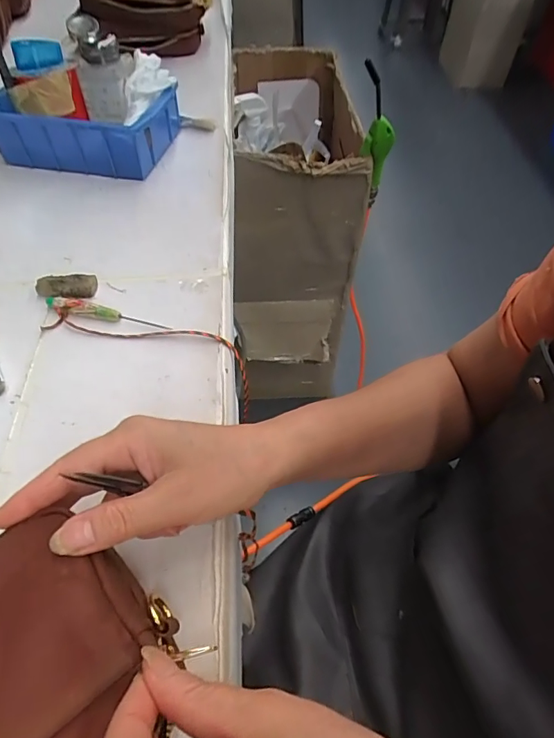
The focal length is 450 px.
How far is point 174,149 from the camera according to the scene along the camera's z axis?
56.5 centimetres

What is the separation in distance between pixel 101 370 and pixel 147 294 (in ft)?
0.285

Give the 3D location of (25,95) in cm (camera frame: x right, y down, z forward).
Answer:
(-29.4, -32.0, 53.4)

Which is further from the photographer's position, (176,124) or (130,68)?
(176,124)

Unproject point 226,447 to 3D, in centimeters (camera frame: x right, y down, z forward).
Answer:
(-2.7, 4.2, 24.2)

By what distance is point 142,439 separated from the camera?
0.234 meters

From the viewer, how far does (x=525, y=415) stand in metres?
0.266

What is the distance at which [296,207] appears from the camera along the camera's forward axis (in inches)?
29.55

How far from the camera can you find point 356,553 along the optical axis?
47.5cm

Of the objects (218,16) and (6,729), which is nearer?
(6,729)

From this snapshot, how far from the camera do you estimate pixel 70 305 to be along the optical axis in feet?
1.300

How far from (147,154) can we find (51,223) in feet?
0.451

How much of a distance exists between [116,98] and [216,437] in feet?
1.568

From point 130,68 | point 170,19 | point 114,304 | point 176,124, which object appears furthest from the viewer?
point 170,19

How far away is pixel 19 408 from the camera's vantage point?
1.131ft

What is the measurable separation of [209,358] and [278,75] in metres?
0.916

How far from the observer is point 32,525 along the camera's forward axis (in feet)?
0.764

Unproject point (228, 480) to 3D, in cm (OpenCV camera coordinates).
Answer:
(-2.5, 5.7, 23.2)

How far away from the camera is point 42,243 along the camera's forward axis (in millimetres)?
529

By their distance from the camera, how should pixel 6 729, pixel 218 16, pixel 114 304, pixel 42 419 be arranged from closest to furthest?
pixel 6 729
pixel 42 419
pixel 114 304
pixel 218 16

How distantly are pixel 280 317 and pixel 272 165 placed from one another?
1.102 ft

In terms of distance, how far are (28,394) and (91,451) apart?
0.499ft

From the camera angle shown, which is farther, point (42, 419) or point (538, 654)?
point (42, 419)
